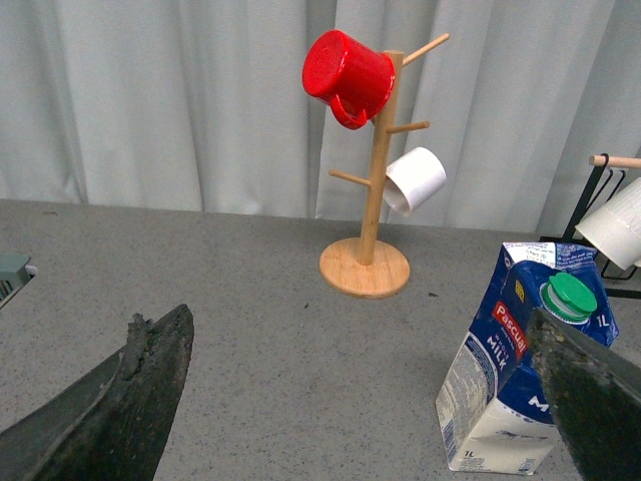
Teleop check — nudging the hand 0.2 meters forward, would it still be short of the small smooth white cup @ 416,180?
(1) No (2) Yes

(2) Yes

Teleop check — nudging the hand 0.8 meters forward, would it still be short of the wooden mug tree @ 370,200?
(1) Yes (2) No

(2) No

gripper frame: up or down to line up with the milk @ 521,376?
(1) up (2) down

(2) down

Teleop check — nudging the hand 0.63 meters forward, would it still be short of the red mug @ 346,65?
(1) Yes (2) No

(2) No

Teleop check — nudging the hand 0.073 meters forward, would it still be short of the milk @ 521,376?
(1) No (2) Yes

(2) Yes

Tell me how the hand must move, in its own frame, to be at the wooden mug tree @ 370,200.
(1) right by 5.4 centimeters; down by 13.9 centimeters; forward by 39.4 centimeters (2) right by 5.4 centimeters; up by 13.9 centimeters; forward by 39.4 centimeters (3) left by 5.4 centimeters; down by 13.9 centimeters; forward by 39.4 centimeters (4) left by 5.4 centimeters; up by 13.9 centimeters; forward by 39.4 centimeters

(1) right by 5.4 centimeters; down by 13.9 centimeters; forward by 39.4 centimeters

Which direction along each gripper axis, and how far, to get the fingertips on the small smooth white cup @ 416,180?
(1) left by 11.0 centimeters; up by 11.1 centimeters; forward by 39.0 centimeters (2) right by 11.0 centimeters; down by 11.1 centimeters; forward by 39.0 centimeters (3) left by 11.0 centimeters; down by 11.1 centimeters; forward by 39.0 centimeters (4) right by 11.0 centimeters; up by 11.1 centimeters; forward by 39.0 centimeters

(2) right by 11.0 centimeters; down by 11.1 centimeters; forward by 39.0 centimeters

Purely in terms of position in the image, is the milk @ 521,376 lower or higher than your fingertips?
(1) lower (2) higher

(1) lower

